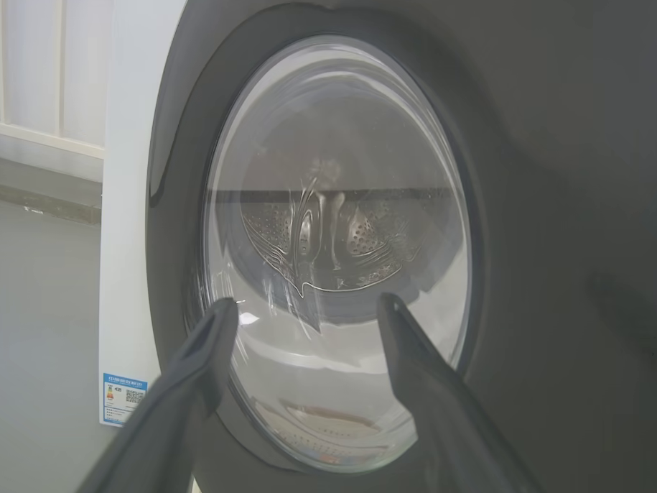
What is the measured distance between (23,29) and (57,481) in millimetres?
1335

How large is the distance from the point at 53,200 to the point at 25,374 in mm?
792

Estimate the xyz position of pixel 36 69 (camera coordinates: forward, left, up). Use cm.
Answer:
(113.2, 96.1, 58.5)

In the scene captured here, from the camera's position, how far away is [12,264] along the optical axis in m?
0.894

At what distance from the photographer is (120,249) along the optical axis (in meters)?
0.434

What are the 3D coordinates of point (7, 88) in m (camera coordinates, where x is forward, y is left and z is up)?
(1.145, 1.078, 0.536)

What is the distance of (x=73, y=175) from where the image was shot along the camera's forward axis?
1.330 m

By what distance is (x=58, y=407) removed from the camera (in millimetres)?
569

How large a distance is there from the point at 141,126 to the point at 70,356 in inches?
21.79

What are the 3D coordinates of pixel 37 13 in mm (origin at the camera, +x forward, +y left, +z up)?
(1074, 908, 732)

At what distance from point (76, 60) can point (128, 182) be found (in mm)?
1078

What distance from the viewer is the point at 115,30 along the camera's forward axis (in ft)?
1.154

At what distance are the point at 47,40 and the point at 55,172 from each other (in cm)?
45.5

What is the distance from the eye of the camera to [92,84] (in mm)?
1166

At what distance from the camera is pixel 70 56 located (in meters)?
1.129

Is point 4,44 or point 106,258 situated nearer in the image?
point 106,258

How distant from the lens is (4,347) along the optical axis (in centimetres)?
64.7

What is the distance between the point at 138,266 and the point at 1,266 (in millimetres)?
741

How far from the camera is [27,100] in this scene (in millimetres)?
1166
